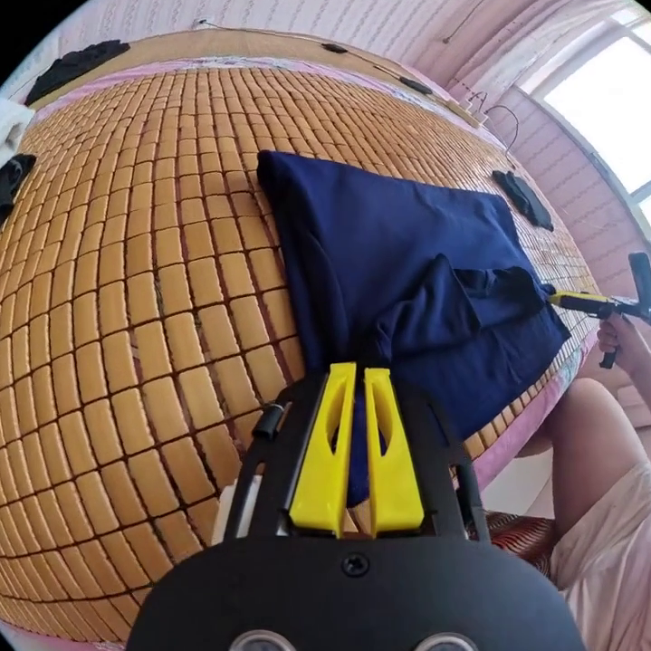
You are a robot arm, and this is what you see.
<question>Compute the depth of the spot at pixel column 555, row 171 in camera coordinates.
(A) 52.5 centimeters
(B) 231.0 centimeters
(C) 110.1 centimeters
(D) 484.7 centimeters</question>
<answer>(C) 110.1 centimeters</answer>
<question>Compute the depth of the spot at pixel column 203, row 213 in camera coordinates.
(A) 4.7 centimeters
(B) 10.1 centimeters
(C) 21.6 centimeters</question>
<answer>(C) 21.6 centimeters</answer>
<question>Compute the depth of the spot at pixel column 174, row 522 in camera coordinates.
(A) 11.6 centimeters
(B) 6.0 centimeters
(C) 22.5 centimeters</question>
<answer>(A) 11.6 centimeters</answer>
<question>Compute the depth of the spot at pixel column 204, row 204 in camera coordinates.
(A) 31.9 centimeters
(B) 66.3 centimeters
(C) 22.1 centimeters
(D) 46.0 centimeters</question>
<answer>(C) 22.1 centimeters</answer>
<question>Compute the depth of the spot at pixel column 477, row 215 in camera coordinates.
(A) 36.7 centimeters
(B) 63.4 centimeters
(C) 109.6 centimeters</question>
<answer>(A) 36.7 centimeters</answer>
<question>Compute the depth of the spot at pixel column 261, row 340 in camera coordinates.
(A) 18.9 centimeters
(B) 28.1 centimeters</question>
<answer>(A) 18.9 centimeters</answer>
